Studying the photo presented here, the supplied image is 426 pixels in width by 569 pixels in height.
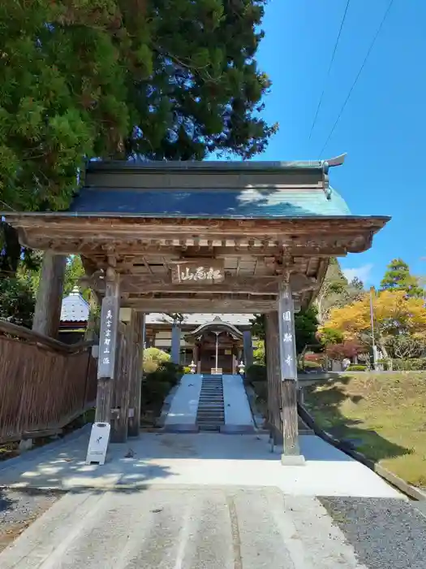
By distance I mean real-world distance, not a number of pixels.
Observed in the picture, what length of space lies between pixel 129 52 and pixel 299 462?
8365mm

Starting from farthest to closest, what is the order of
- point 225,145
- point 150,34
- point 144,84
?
point 225,145 → point 144,84 → point 150,34

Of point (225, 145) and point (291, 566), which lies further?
point (225, 145)

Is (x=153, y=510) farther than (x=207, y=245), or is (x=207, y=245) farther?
(x=207, y=245)

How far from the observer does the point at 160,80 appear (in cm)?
1110

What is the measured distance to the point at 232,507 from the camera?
4547 mm

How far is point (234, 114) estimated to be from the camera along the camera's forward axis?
1425cm

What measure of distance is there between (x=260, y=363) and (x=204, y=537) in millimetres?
21052

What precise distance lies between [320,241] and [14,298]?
10619mm

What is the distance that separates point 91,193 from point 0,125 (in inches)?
135

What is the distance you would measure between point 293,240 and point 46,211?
411 centimetres

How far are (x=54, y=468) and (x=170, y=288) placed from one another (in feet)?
12.1

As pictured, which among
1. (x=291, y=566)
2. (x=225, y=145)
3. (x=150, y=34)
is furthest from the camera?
(x=225, y=145)

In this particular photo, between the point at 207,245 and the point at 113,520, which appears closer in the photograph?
the point at 113,520

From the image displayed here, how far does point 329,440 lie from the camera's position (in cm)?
984

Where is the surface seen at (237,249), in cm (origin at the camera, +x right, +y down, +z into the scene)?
(45, -64, 766)

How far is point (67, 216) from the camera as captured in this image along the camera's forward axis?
652cm

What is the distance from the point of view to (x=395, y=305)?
96.3 feet

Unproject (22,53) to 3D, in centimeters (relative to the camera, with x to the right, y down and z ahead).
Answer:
(-263, -318, 568)

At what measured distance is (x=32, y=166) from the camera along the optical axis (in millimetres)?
6383

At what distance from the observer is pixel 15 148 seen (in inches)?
237

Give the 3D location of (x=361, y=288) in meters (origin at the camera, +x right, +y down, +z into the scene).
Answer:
(22.82, 0.56, 63.31)

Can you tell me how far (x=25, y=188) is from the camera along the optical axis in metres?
6.75
